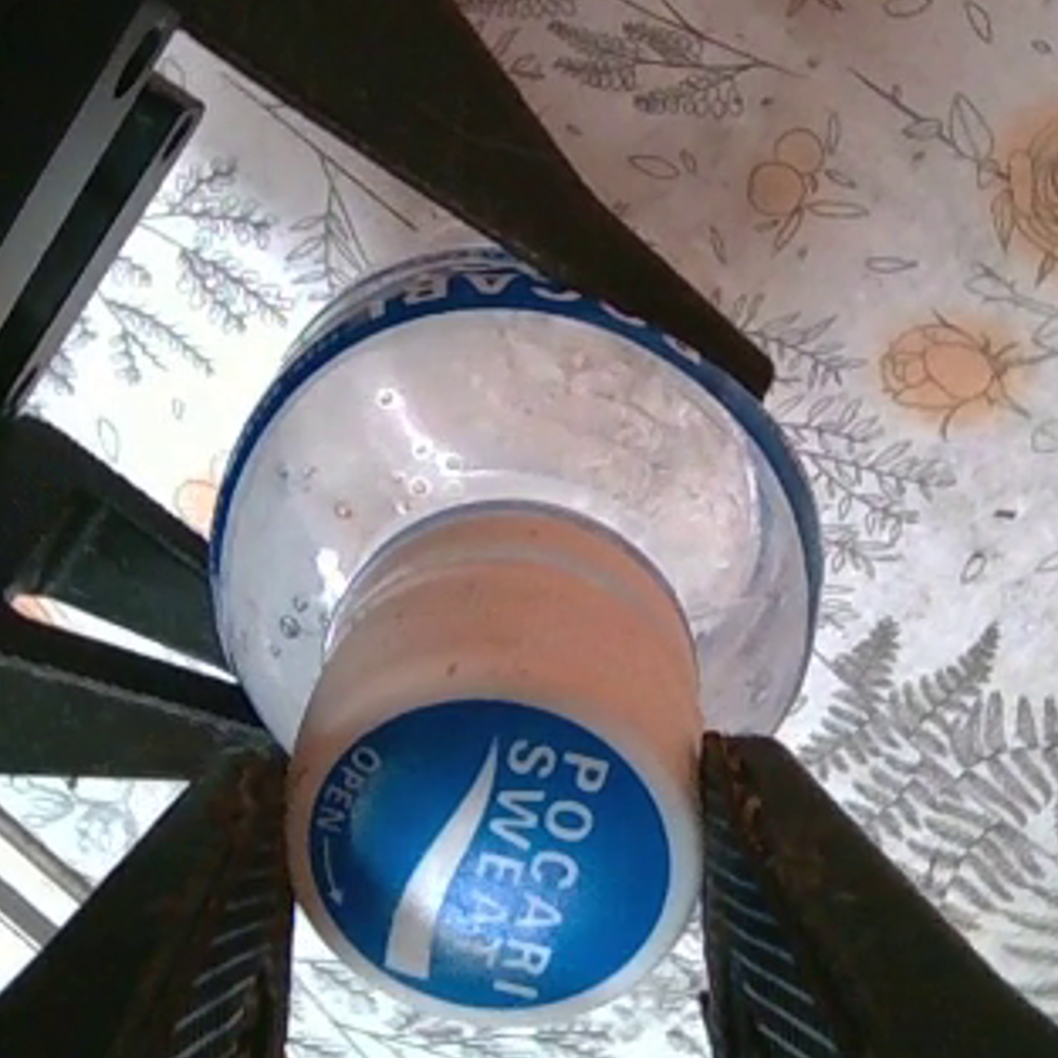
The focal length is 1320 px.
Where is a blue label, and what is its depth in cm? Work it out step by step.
Location: (485, 843)
Endpoints: (309, 855), (670, 855)
Size in the image = 670 - 309 = 361 px
Real size ≈ 2.5 cm
Depth = focal length · real size / size in the image = 1320 · 2.5 / 361 = 9.1 cm
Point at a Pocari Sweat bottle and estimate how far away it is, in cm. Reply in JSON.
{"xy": [515, 539], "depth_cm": 10.6}
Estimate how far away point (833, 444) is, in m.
0.245
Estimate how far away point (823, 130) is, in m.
0.231
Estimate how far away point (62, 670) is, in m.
0.139
